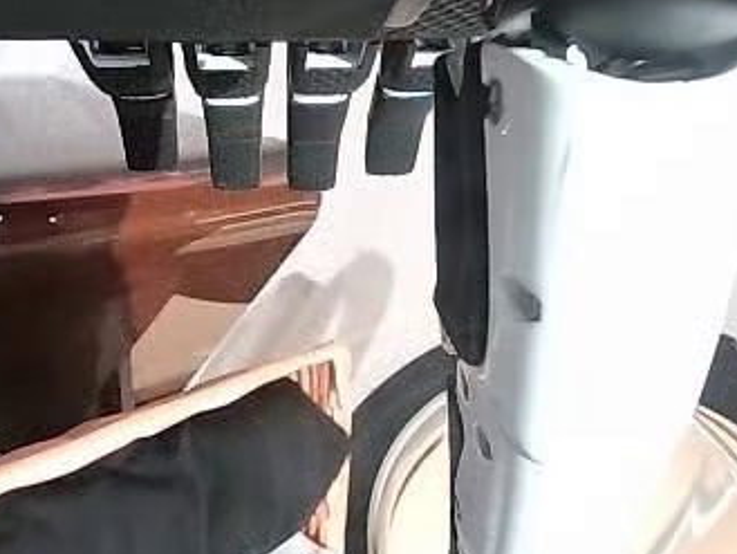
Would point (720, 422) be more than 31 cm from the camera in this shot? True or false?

True.

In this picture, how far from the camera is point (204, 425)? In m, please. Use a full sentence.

The depth of point (204, 425) is 0.348 m.

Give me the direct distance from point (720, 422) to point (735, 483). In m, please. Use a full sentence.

Point (735, 483) lies at a distance from point (720, 422) of about 0.038 m.

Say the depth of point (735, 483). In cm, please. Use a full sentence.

Point (735, 483) sits 45.4 cm from the camera.

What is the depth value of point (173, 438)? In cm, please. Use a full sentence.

The depth of point (173, 438) is 33.6 cm.

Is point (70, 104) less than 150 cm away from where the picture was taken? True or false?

True.

